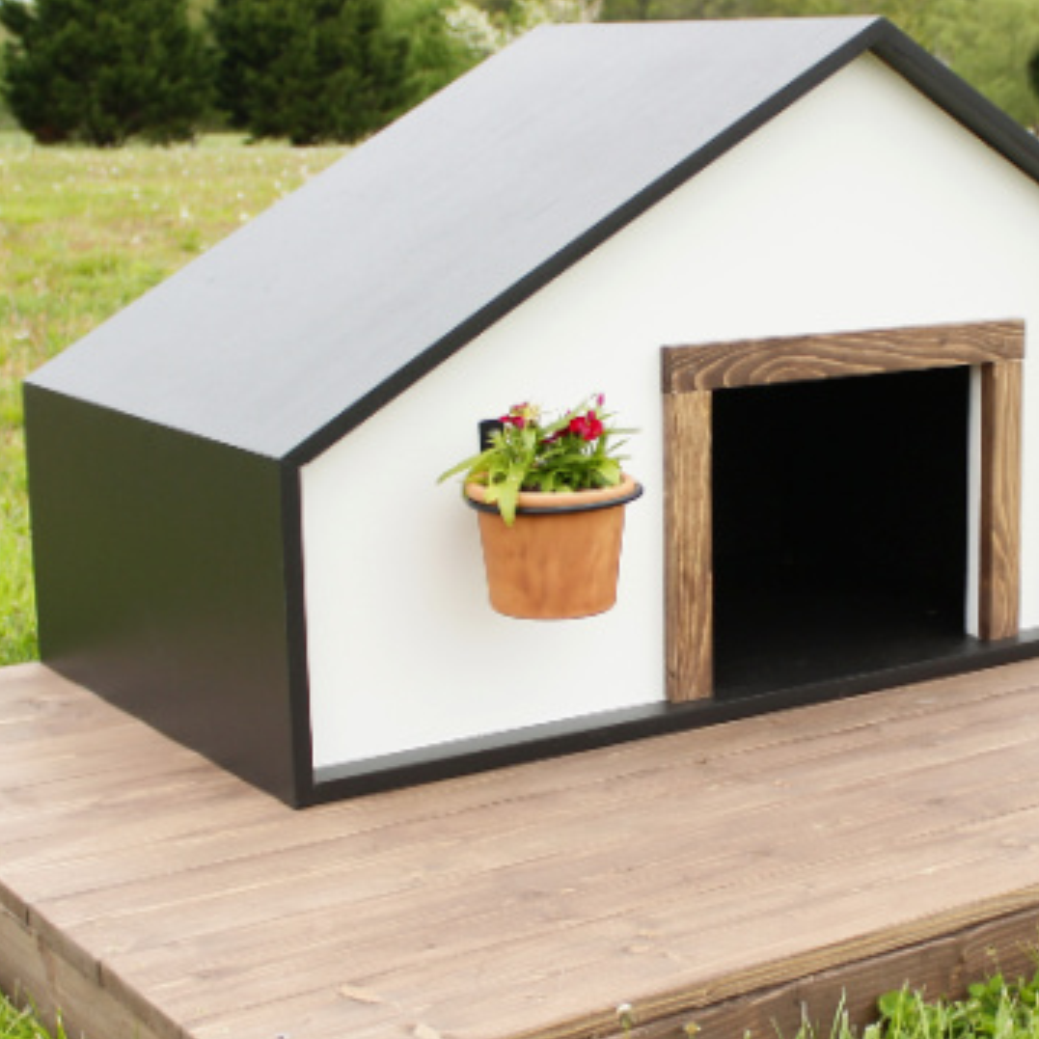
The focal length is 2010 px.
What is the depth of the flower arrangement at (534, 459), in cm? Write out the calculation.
Opposite edges: (440, 480), (612, 421)
True span ~ 32.1 cm
Span in pixels = sqrt((612 - 440)**2 + (480 - 421)**2) = 182 px
Depth = focal length * true span / span in pixels = 2010 * 32.1 / 182 = 354.5 cm
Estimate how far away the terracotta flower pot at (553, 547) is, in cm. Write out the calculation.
Opposite edges: (463, 495), (640, 495)
True span ~ 31.0 cm
Span in pixels = 640 - 463 = 177 px
Depth = focal length * true span / span in pixels = 2010 * 31.0 / 177 = 352.0 cm
